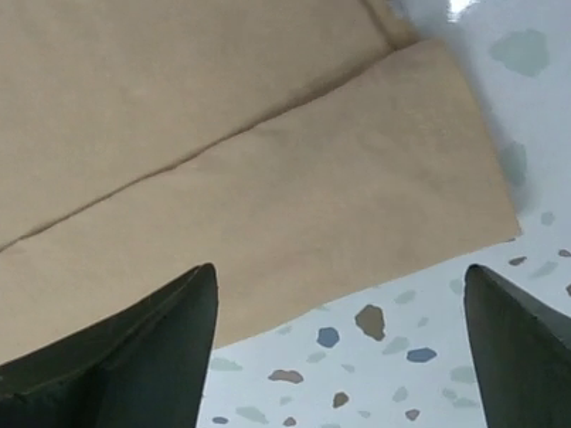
lens-to-surface at (411, 92) distance = 209 mm.
the surface at (224, 277) depth value = 275 mm.
range to the surface at (421, 318) = 278 mm.
larger camera distance the surface at (418, 254) or the surface at (77, 50) = The surface at (418, 254).
farther object (the surface at (235, 311) | the surface at (265, 148)) = The surface at (235, 311).
d(the surface at (265, 148), the surface at (77, 50)) = 79 mm.
real distance the surface at (235, 311) to the surface at (418, 254) = 98 mm.
